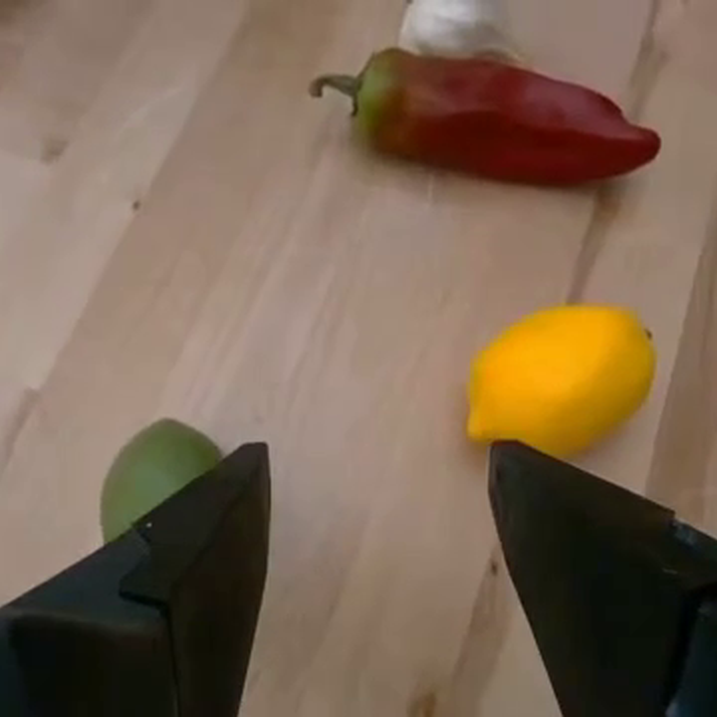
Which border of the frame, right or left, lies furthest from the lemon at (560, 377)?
Left

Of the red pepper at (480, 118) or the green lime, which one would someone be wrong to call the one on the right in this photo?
The green lime

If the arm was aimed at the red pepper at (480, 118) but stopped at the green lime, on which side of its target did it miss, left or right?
Left

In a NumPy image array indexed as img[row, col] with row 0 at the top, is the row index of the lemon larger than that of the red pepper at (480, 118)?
Yes

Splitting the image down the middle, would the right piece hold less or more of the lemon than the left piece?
More

